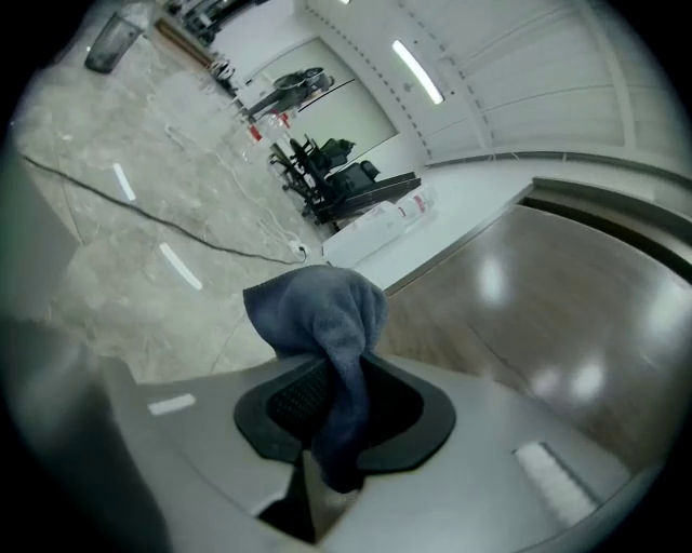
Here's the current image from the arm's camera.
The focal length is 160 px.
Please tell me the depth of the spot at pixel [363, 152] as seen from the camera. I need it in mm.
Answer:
Around 3178 mm.
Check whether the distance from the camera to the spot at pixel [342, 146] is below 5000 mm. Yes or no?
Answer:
Yes
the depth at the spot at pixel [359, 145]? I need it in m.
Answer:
3.110 m or so.
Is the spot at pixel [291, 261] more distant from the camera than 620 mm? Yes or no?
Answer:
Yes
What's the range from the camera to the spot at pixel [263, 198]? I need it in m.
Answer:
Roughly 1.069 m.
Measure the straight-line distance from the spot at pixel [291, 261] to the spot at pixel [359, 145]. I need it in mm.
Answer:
I get 3550 mm.
